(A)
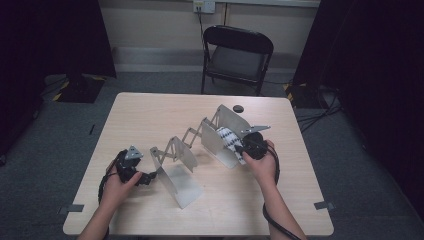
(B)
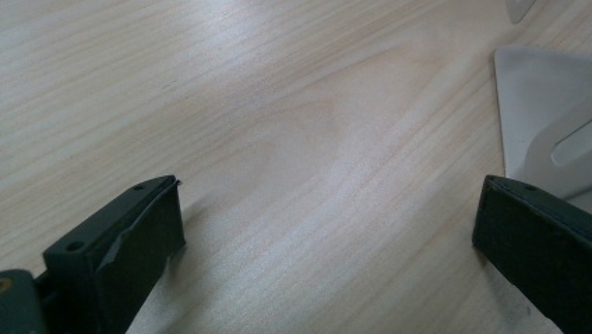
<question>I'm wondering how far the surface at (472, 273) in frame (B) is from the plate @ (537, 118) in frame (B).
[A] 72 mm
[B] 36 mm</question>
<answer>A</answer>
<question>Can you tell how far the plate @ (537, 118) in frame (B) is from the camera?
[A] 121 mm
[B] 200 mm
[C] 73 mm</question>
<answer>A</answer>
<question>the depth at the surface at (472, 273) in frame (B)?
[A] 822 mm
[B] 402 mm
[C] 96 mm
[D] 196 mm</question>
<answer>C</answer>
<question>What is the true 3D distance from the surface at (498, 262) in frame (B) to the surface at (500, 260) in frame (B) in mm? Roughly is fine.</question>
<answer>1 mm.</answer>
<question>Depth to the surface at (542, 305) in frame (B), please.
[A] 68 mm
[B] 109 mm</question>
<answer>A</answer>
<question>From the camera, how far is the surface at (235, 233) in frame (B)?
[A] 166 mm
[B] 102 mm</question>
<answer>B</answer>
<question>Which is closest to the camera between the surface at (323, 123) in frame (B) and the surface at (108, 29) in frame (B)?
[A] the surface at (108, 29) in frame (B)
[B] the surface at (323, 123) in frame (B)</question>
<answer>B</answer>
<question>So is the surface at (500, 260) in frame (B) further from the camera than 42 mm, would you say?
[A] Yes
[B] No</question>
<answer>A</answer>
